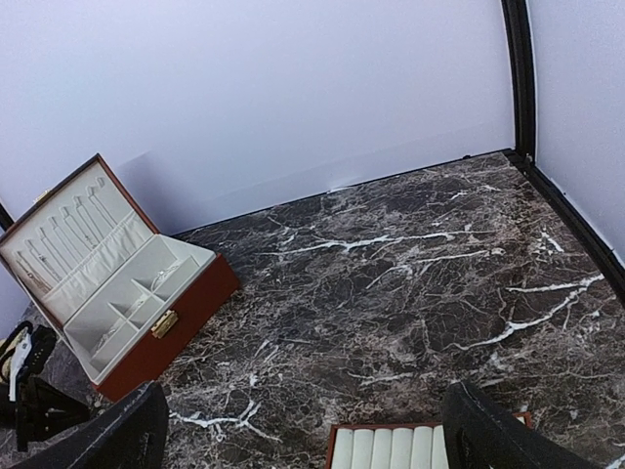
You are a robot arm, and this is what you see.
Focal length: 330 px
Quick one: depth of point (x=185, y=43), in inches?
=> 17.4 inches
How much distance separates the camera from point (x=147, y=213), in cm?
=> 64.0 centimeters
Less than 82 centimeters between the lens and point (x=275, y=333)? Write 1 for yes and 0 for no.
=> 1
